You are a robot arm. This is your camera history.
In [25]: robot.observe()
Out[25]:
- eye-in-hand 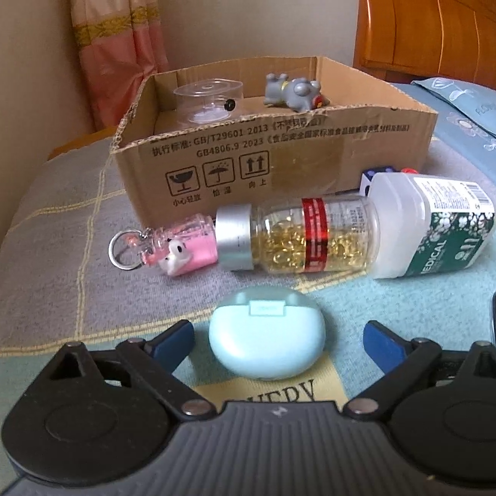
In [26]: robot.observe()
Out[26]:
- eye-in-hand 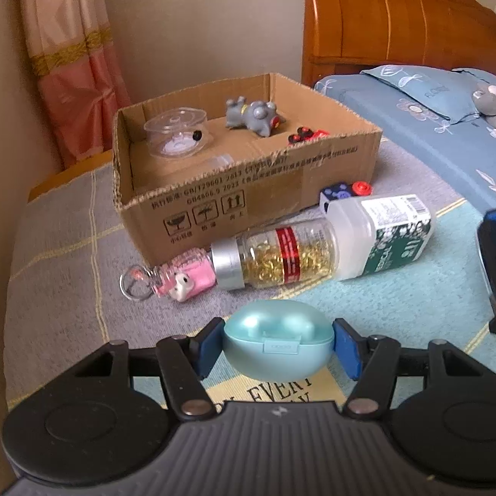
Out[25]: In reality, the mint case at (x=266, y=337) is 2.3 inches wide.
